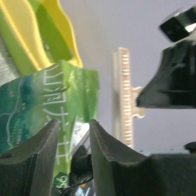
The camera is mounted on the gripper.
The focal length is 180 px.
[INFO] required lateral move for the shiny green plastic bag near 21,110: left
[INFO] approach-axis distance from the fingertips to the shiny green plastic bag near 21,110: 9.8 centimeters
